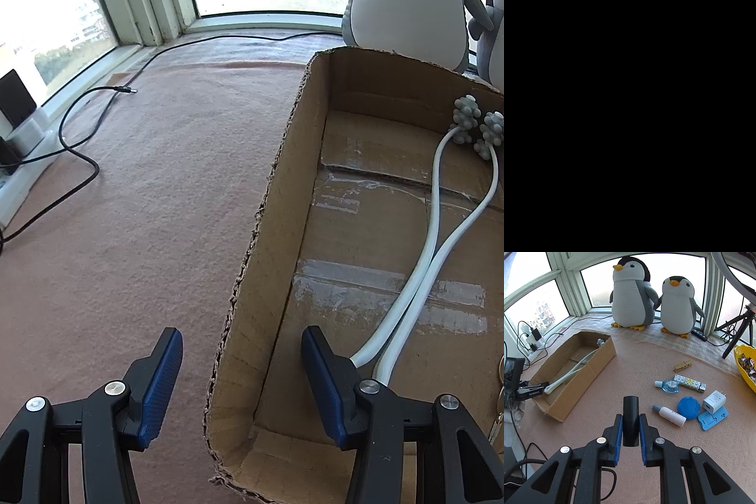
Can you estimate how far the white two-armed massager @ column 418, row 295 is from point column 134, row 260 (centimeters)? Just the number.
16.4

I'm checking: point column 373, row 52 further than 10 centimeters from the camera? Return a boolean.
true

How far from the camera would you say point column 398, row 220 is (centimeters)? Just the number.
15.6

